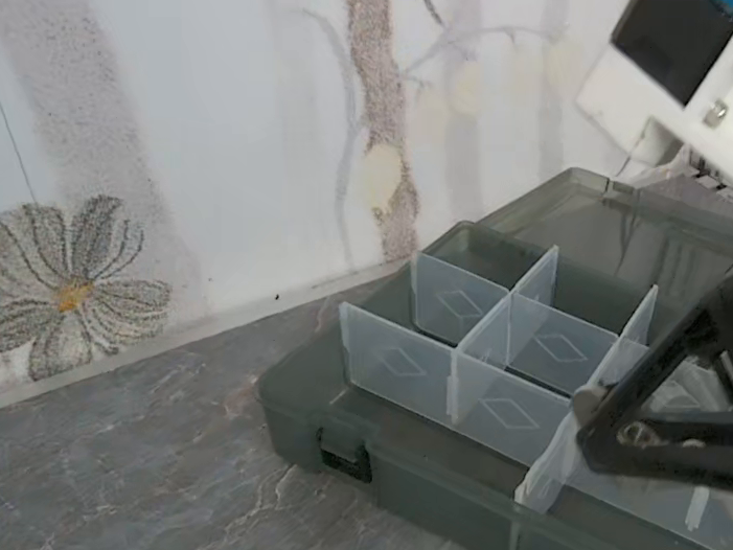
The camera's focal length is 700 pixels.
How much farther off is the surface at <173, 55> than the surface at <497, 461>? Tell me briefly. 8.5 cm behind.
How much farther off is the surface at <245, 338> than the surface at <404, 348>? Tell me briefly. 9.4 cm behind.
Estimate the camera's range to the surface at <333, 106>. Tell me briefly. Roughly 52.6 cm.
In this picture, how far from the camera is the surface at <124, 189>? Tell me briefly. Maybe 48.8 cm.
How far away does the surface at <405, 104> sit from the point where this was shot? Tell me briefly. I'd estimate 55.1 cm.
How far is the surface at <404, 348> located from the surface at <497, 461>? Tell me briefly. It's about 7.8 cm.
